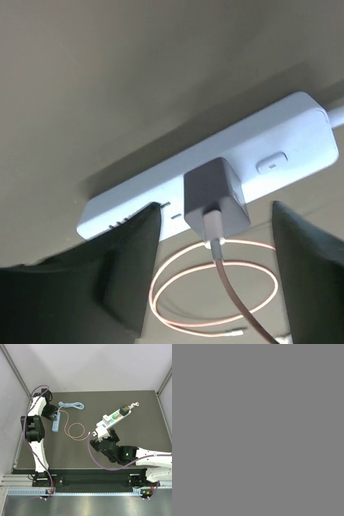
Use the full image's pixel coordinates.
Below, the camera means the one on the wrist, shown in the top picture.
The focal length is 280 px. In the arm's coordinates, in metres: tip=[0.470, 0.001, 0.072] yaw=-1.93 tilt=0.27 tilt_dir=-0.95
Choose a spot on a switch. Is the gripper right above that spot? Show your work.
Switch: at (271, 162)
Spot straight below the gripper: (215, 208)
Gap right in the picture ~ 0.036 m
Gap up in the picture ~ 0.010 m
Picture right, in the arm's axes = (cos(yaw), sin(yaw)) = (cos(-1.93), sin(-1.93)) = (-0.352, -0.936)
Picture up, in the arm's axes = (-sin(yaw), cos(yaw)) = (0.936, -0.352)
Move = gap right * picture right + gap up * picture up = 0.036 * (-0.352, -0.936) + 0.010 * (0.936, -0.352) = (-0.003, -0.037) m
New position = tip + move = (0.470, 0.001) + (-0.003, -0.037) = (0.467, -0.036) m
Distance to move = sqrt((-0.003)**2 + (-0.037)**2) = 0.037 m
Lined up (within 0.02 m)? 0.037 >= 0.02, so no
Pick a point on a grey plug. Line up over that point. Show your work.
Grey plug: at (213, 196)
Spot straight below the gripper: (215, 208)
Gap right in the picture ~ -0.001 m
Gap up in the picture ~ 0.012 m
Picture right, in the arm's axes = (cos(yaw), sin(yaw)) = (cos(-1.93), sin(-1.93)) = (-0.352, -0.936)
Picture up, in the arm's axes = (-sin(yaw), cos(yaw)) = (0.936, -0.352)
Move = gap right * picture right + gap up * picture up = -0.001 * (-0.352, -0.936) + 0.012 * (0.936, -0.352) = (0.012, -0.003) m
New position = tip + move = (0.470, 0.001) + (0.012, -0.003) = (0.482, -0.002) m
Distance to move = sqrt(0.012**2 + (-0.003)**2) = 0.012 m
Lined up already (within 0.02 m)? 0.012 < 0.02, so yes
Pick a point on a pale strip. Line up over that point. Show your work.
Pale strip: at (289, 143)
Spot straight below the gripper: (215, 208)
Gap right in the picture ~ 0.045 m
Gap up in the picture ~ 0.022 m
Picture right, in the arm's axes = (cos(yaw), sin(yaw)) = (cos(-1.93), sin(-1.93)) = (-0.352, -0.936)
Picture up, in the arm's axes = (-sin(yaw), cos(yaw)) = (0.936, -0.352)
Move = gap right * picture right + gap up * picture up = 0.045 * (-0.352, -0.936) + 0.022 * (0.936, -0.352) = (0.005, -0.050) m
New position = tip + move = (0.470, 0.001) + (0.005, -0.050) = (0.475, -0.049) m
Distance to move = sqrt(0.005**2 + (-0.050)**2) = 0.050 m
Lined up already (within 0.02 m)? 0.050 >= 0.02, so no
